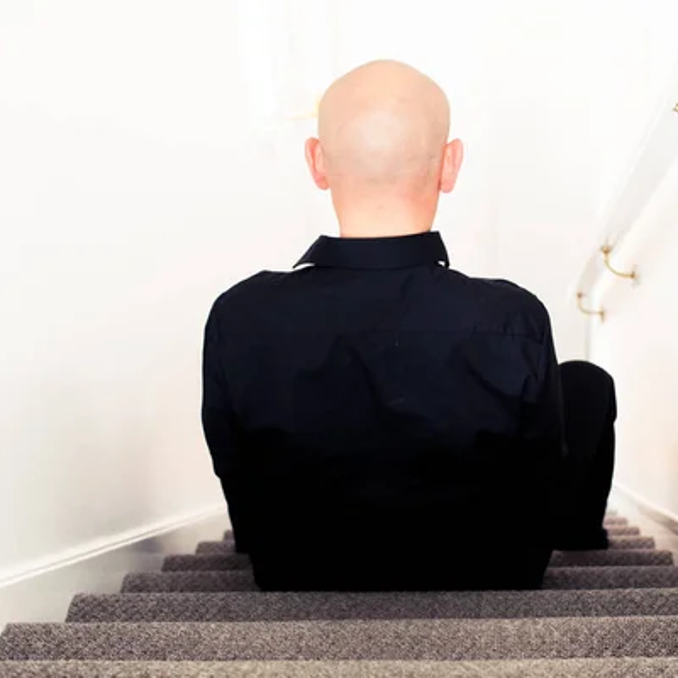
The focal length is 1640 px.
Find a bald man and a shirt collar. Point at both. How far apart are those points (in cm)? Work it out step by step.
Bald man: at (397, 382), depth: about 219.1 cm
Shirt collar: at (377, 251), depth: about 222.9 cm
Gap in the image plane: about 17.9 cm
Depth gap = 222.9 - 219.1 = 3.8 cm
Straight-line distance = sqrt(gap in the image plane^2 + depth gap^2) = sqrt(17.9^2 + 3.8^2) = 18.3 cm
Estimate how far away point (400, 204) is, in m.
2.256
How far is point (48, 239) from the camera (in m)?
2.353
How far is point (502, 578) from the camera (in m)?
2.319
